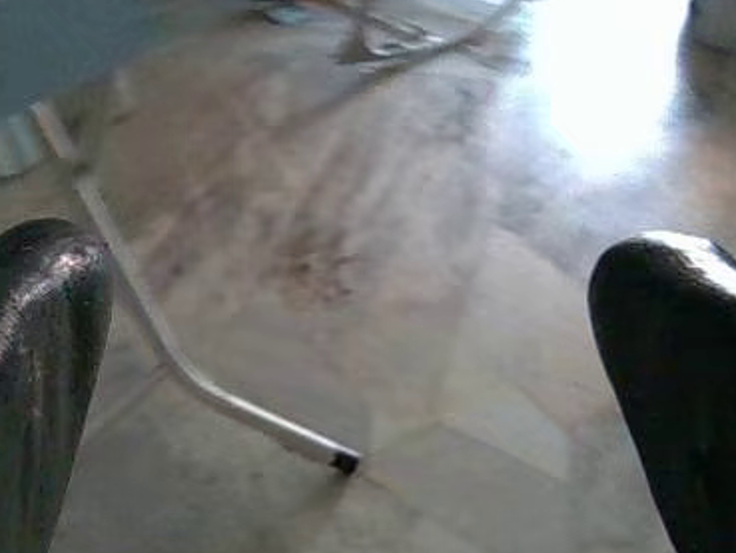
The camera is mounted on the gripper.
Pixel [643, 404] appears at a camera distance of 9.3cm.
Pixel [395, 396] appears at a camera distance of 103.1cm.
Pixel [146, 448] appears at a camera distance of 95.0cm.
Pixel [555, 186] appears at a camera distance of 136.4cm.
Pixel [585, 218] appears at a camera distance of 130.6cm.
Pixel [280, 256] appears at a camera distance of 120.7cm.
